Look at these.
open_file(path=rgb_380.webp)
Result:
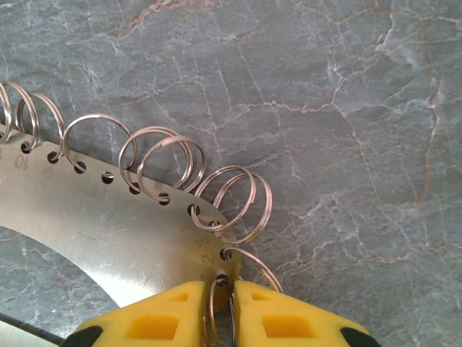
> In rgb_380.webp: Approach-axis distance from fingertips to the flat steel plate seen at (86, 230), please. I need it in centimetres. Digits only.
1.5
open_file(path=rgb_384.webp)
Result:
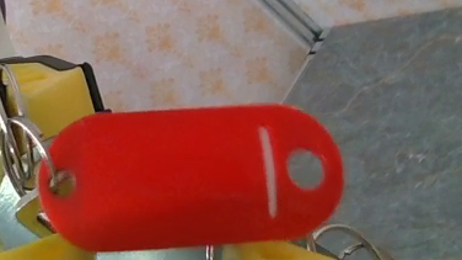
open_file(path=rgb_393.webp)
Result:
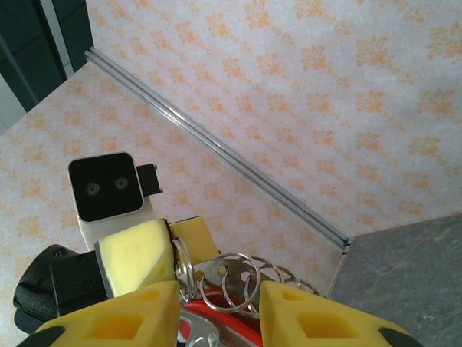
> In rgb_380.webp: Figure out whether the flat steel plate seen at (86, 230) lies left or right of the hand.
left
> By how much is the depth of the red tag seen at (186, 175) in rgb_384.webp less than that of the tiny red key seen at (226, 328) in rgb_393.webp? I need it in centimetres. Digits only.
6.4
